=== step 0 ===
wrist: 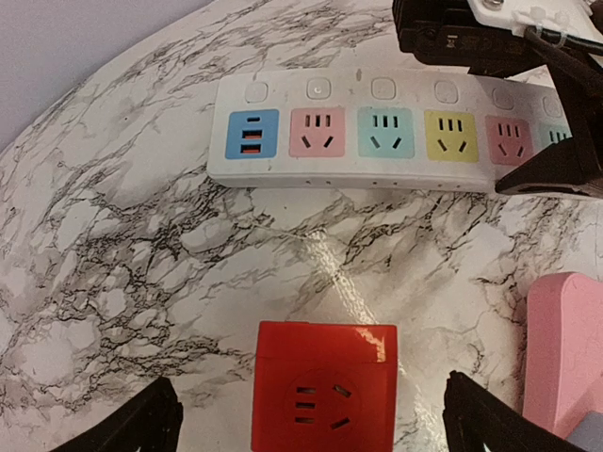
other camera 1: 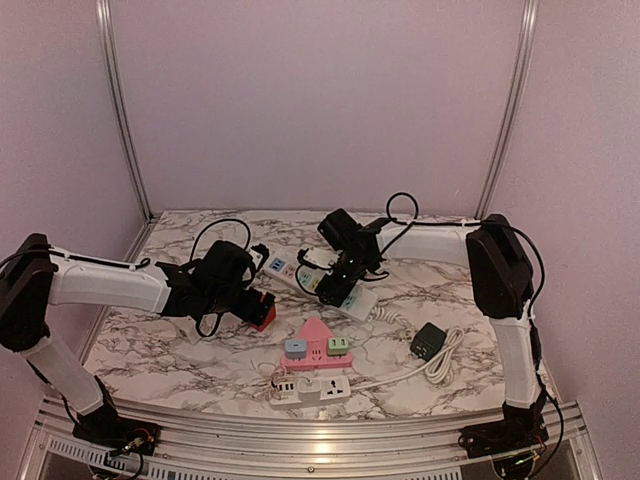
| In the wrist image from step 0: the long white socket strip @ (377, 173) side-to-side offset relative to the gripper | right: 0.04 meters |
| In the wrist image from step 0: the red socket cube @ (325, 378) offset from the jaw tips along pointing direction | 0.02 meters |
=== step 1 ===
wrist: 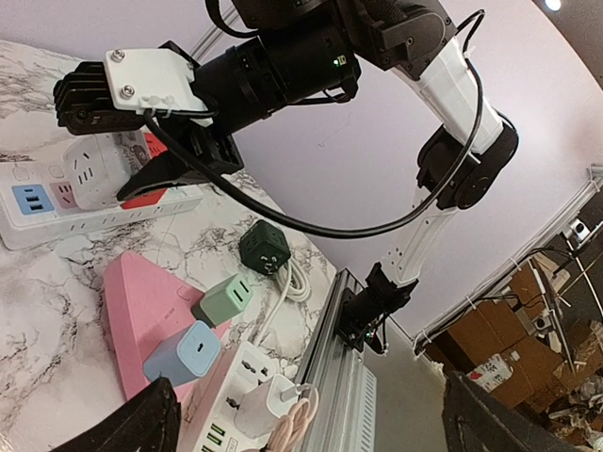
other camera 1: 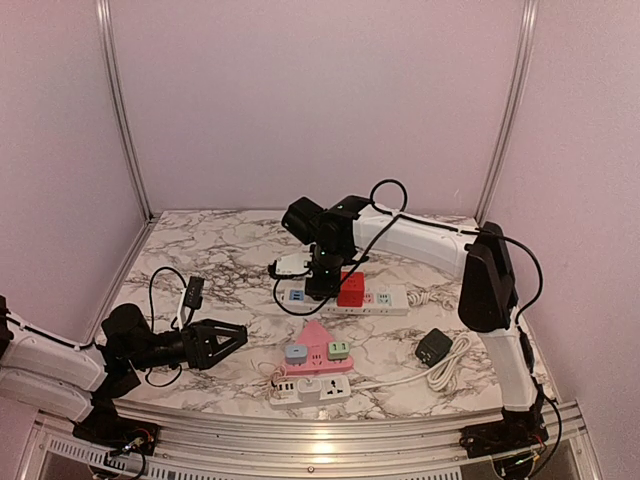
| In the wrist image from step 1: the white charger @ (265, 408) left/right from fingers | left: 0.03 meters |
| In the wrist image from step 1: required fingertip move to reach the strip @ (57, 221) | left: 0.21 meters, up: 0.01 meters, forward: 0.13 meters |
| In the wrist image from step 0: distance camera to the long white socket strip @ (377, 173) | 0.18 meters |
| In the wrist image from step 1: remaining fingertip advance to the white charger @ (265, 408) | 0.07 meters |
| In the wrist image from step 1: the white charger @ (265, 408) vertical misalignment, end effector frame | down: 0.12 meters |
